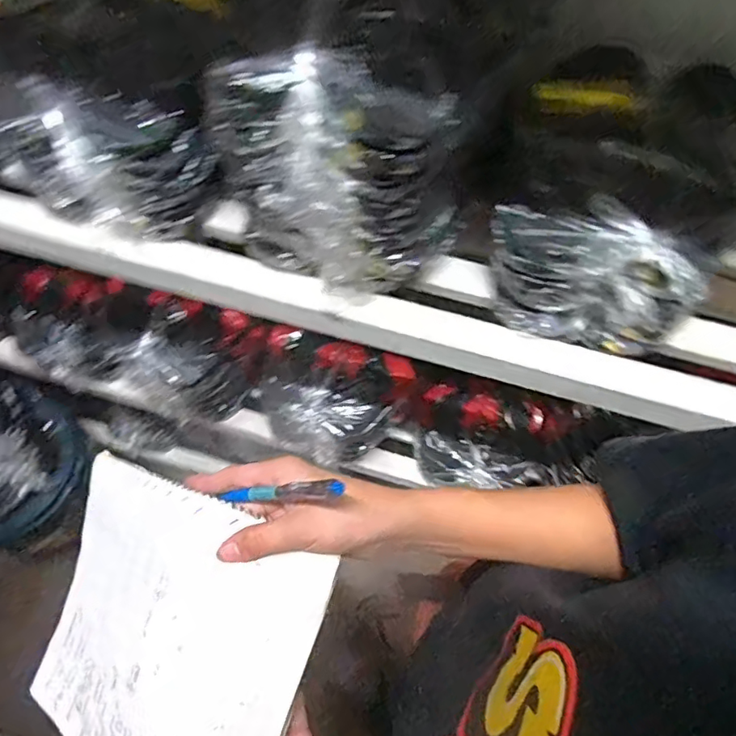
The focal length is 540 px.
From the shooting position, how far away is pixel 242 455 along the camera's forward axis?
126.7 centimetres

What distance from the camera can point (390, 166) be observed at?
0.364 m

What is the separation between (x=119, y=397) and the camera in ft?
3.065

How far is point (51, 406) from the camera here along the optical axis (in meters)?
1.223

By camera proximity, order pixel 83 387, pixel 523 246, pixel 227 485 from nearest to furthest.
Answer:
pixel 227 485 < pixel 523 246 < pixel 83 387

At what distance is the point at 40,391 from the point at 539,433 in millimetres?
1069

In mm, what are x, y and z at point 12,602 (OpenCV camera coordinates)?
(-870, 575, 1324)

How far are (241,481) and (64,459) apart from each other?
939mm

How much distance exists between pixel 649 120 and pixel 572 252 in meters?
0.217

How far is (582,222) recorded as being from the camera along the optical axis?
42.7cm

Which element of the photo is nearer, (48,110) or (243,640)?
(243,640)

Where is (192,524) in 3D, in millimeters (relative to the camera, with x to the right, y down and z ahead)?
(-118, 105, 363)

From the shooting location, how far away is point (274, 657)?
322 mm

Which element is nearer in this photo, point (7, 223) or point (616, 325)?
point (616, 325)

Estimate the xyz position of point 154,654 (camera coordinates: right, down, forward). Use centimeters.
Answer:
(-13.5, 18.1, 34.2)

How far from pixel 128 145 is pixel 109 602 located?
0.359m

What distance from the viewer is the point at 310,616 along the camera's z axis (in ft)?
1.087

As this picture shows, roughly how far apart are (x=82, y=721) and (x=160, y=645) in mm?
109

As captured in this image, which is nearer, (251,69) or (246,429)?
(251,69)

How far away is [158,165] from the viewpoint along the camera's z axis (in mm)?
464

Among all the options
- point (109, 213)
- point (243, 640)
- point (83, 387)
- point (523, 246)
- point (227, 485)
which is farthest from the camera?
point (83, 387)

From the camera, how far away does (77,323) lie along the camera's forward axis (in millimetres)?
860

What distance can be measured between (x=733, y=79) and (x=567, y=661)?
52.4cm
